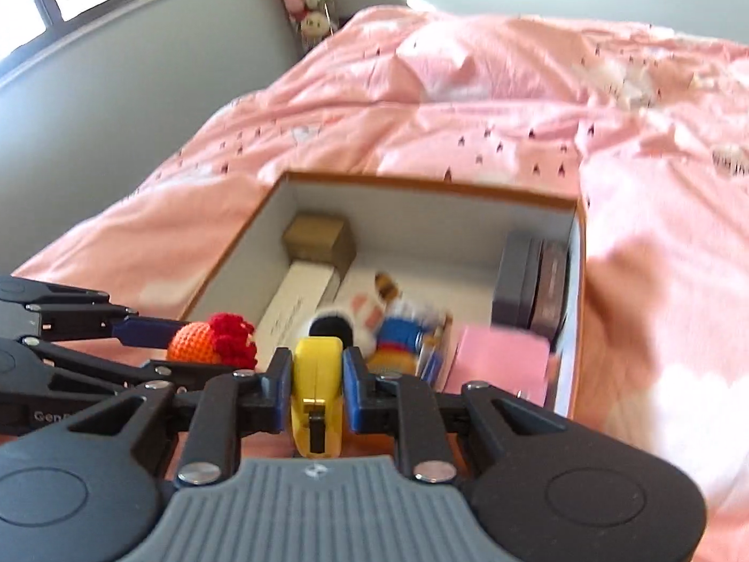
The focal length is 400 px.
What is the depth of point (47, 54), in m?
1.05
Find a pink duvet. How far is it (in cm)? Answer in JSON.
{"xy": [626, 117], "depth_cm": 41.1}
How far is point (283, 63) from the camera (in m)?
2.04
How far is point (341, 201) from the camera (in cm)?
41.9
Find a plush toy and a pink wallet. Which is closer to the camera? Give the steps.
Plush toy: at (223, 339), depth ≈ 20.6 cm
Pink wallet: at (510, 359), depth ≈ 27.3 cm
Comparison: 20.6 < 27.3
Answer: plush toy
